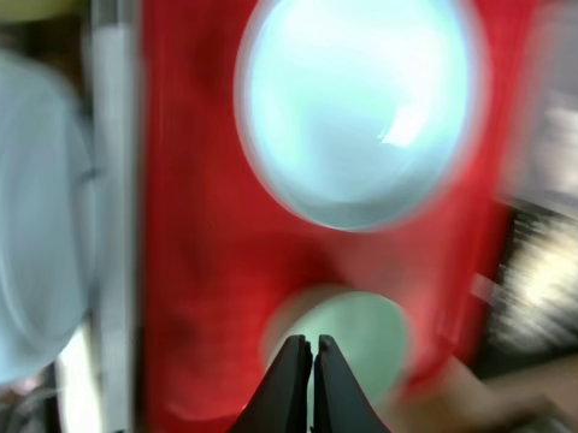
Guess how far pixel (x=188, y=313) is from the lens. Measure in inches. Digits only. 10.8
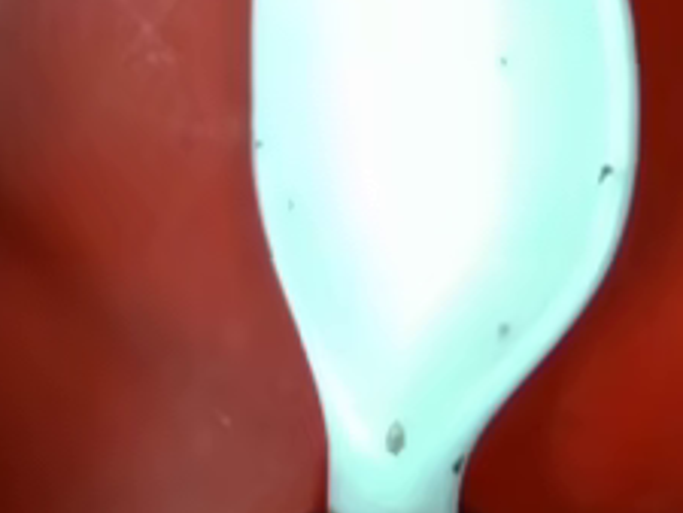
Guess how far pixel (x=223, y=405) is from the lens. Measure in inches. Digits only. 3.9
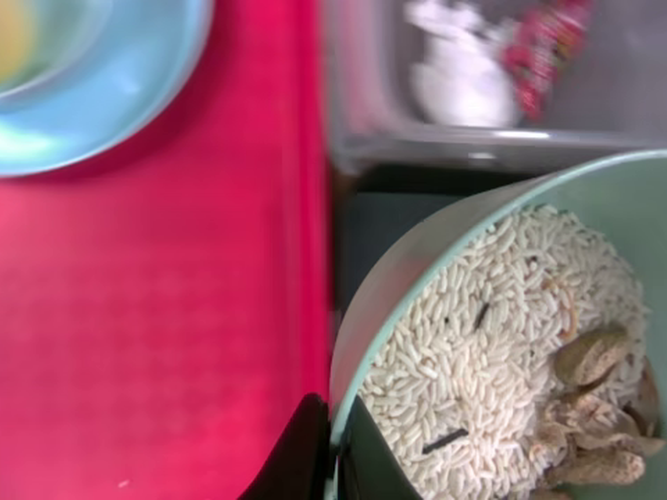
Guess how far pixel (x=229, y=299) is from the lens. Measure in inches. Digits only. 9.5
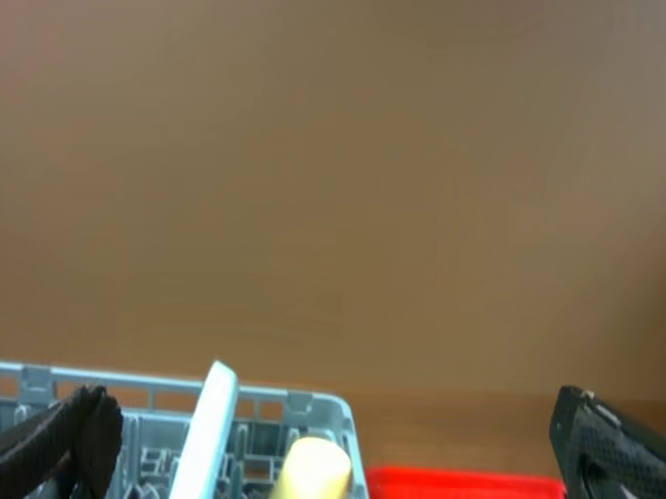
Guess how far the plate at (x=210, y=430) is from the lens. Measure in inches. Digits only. 11.0
